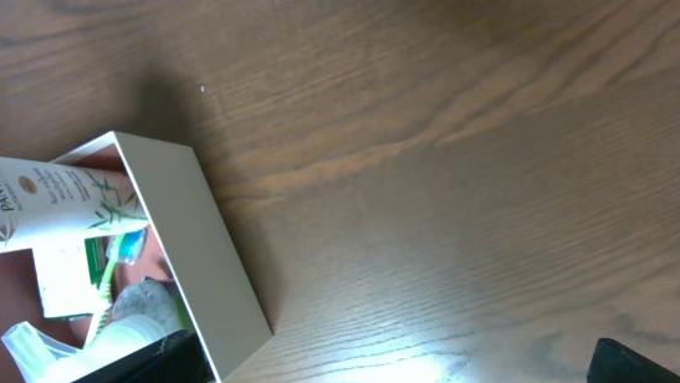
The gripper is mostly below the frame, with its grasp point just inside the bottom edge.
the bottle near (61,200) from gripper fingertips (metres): 0.267
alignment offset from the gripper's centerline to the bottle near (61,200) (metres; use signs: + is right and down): [-0.210, 0.022]
